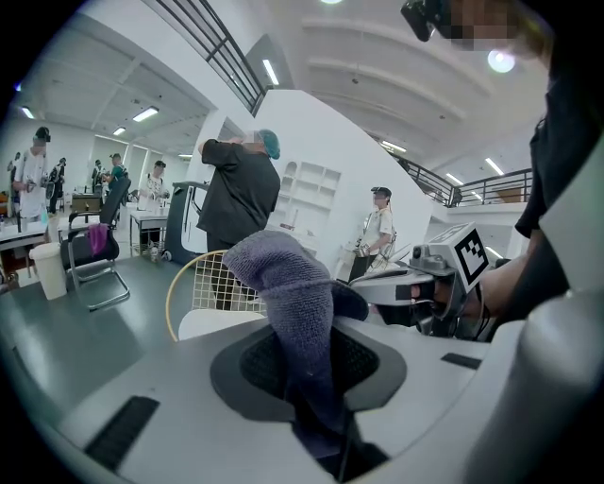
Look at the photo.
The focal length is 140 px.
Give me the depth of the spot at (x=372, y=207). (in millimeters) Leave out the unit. 2324
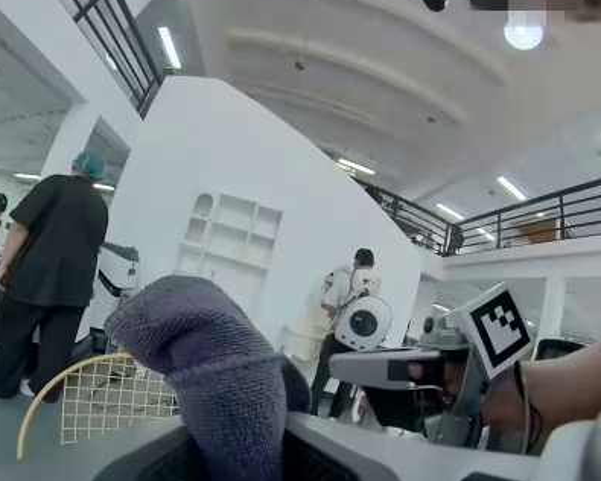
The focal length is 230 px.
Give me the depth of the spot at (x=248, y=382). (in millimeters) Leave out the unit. 59
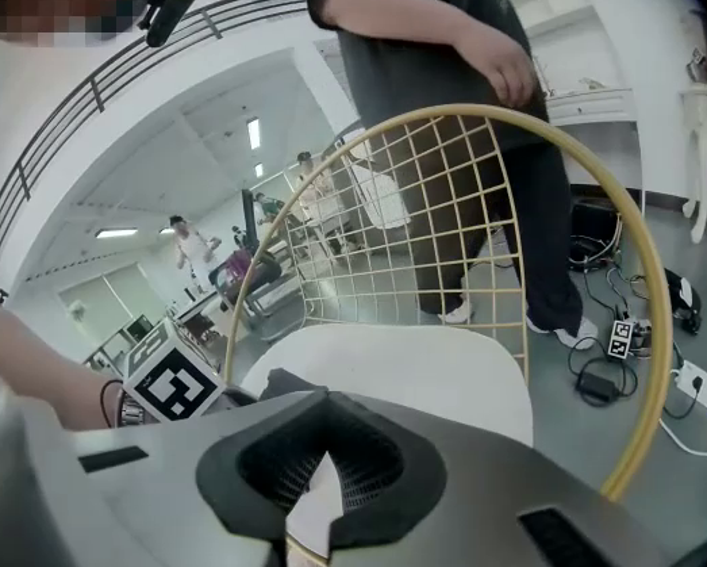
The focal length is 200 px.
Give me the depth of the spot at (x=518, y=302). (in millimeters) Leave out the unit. 783
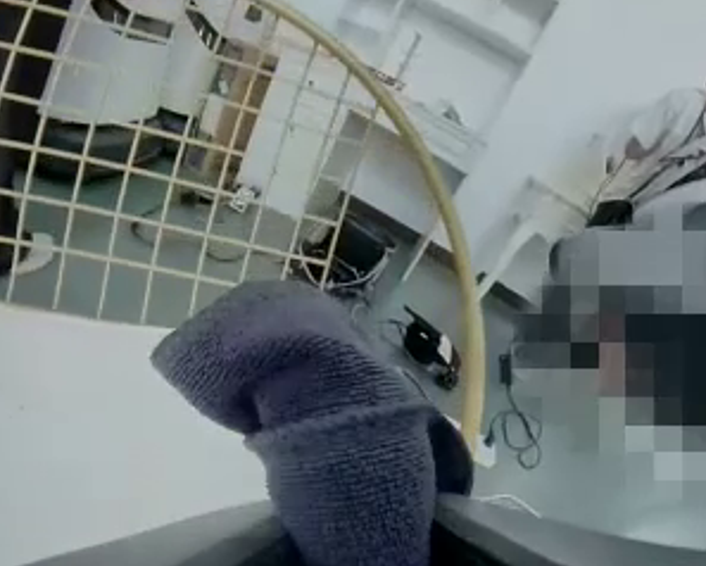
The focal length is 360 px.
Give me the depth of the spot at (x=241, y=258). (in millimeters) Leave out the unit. 1297
